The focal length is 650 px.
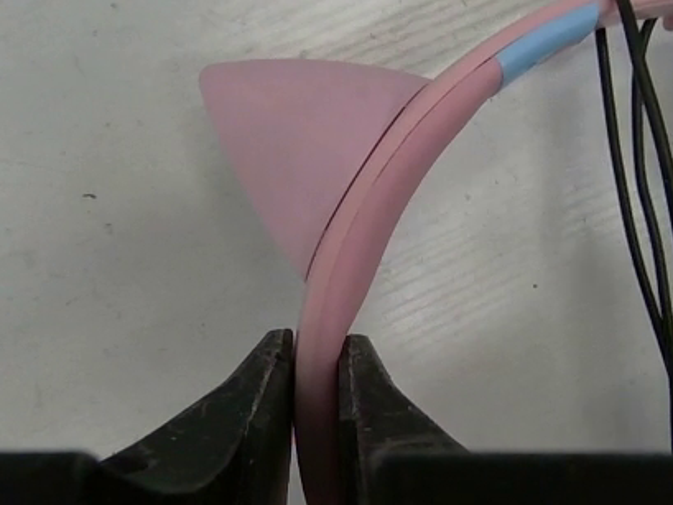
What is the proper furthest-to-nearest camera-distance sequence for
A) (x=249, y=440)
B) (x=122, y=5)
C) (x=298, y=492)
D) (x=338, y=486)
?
(x=298, y=492)
(x=122, y=5)
(x=338, y=486)
(x=249, y=440)

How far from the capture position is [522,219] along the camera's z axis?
18.4cm

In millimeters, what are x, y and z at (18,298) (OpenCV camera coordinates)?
(-90, 13, 183)

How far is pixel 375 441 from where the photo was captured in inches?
3.29

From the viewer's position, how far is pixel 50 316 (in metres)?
0.185

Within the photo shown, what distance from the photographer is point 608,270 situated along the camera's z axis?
0.614 feet

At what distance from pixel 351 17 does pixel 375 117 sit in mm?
59

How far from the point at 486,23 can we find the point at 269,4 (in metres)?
0.058

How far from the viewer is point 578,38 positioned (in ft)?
0.418

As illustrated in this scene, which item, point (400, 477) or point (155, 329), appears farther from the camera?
point (155, 329)

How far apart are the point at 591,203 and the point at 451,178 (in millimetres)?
41

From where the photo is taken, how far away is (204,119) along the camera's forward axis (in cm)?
17.6

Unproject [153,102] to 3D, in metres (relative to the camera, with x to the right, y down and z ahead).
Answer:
(-0.049, -0.040, 0.175)

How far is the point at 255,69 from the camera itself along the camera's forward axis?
0.440 feet

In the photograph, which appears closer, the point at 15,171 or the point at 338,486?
the point at 338,486

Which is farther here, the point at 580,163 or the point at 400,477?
the point at 580,163

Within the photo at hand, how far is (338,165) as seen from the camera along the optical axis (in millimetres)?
125

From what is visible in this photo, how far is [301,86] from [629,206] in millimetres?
106

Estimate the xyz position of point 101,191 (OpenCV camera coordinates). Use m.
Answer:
(-0.065, -0.017, 0.179)

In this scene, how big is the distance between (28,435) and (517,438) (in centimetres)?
14.8

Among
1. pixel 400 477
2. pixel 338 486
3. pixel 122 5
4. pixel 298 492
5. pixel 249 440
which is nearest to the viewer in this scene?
pixel 400 477

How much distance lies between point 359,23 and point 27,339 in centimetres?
12.9

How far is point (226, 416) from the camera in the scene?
0.094m
